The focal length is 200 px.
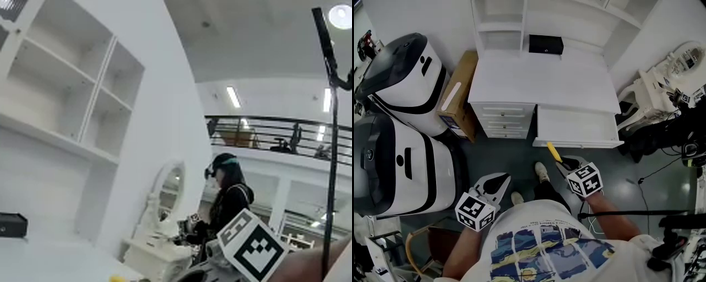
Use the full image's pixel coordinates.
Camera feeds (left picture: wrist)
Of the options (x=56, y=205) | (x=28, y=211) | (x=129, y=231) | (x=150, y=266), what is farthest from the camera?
(x=129, y=231)

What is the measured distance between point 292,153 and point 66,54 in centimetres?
469.9

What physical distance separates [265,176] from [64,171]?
15.243 ft

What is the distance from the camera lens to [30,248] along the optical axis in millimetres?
576

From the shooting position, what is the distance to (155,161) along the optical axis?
1.781 meters

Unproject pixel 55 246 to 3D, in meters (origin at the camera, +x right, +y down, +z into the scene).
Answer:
(-0.536, 0.456, 0.713)

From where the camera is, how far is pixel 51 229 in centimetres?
91.2

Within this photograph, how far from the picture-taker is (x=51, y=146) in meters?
0.956

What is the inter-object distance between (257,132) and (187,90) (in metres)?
3.332

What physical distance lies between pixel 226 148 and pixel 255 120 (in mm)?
1003

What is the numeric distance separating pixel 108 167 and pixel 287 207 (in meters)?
4.688

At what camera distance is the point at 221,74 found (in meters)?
5.308

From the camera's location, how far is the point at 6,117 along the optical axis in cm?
61.7

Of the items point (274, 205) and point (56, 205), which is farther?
point (274, 205)

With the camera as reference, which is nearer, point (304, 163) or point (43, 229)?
point (43, 229)

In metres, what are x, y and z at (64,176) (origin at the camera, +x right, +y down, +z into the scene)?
(-0.623, 0.172, 1.015)

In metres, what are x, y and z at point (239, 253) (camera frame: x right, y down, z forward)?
(0.079, 0.120, 0.210)

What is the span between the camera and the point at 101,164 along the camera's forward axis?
45.20 inches

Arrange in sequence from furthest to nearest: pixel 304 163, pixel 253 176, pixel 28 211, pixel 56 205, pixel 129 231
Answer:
pixel 253 176, pixel 304 163, pixel 129 231, pixel 56 205, pixel 28 211

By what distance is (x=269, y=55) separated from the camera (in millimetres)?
4986

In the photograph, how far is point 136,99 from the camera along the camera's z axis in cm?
121.0

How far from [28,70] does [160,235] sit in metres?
1.566

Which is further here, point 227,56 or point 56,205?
point 227,56
